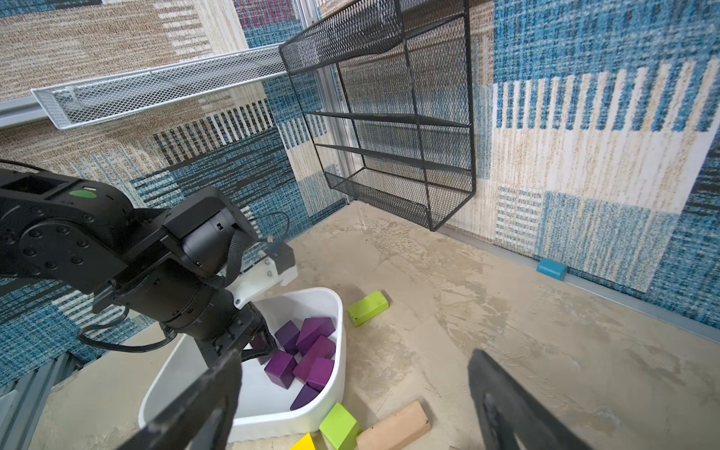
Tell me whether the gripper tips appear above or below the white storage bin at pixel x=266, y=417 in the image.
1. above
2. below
1.
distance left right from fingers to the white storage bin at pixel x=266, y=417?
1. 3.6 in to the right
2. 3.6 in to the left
2.
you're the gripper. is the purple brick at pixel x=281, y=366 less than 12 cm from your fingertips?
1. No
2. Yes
1.
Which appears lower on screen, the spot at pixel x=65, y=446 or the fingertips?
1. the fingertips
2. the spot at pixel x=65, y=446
2.
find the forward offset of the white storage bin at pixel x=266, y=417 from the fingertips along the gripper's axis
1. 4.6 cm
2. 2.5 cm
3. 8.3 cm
3.
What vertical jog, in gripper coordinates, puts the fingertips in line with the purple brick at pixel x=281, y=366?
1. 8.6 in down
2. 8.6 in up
1.
